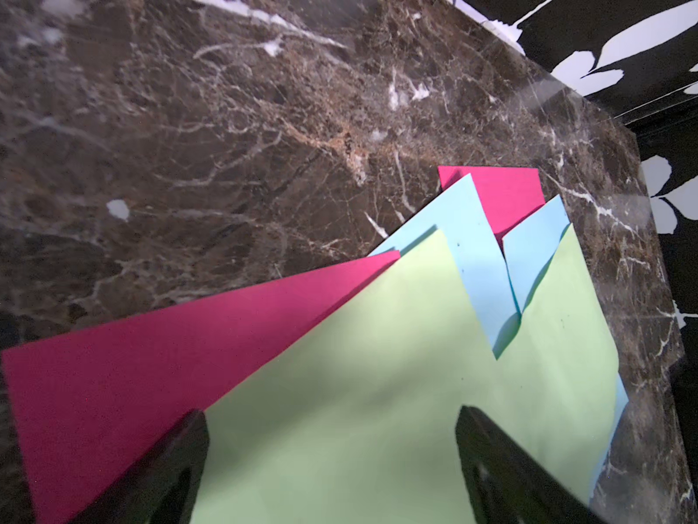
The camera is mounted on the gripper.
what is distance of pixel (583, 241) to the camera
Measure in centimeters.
Approximately 33.2 cm
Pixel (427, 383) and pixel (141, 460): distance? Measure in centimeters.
Approximately 13.0 cm
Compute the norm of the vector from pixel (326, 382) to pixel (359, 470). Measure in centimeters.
Approximately 3.7 cm
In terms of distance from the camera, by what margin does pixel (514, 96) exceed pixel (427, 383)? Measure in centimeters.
Approximately 12.2 cm
